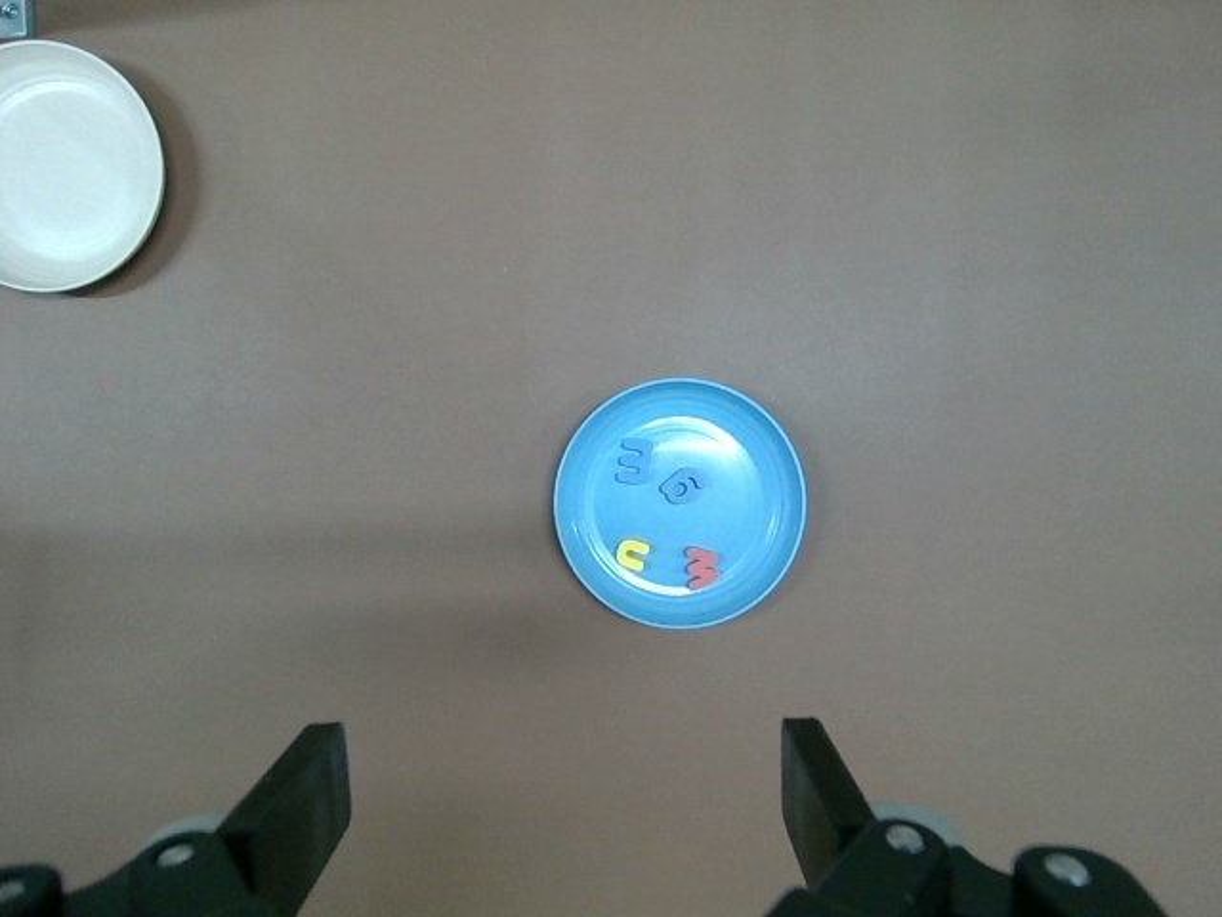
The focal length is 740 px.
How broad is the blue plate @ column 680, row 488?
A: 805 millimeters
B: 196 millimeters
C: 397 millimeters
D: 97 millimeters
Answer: B: 196 millimeters
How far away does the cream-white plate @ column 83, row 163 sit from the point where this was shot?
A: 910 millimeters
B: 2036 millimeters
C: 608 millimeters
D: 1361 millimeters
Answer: C: 608 millimeters
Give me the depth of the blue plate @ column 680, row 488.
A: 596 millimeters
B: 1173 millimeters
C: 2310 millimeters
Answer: A: 596 millimeters
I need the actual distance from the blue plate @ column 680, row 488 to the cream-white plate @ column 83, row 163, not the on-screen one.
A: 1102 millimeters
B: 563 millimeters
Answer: B: 563 millimeters
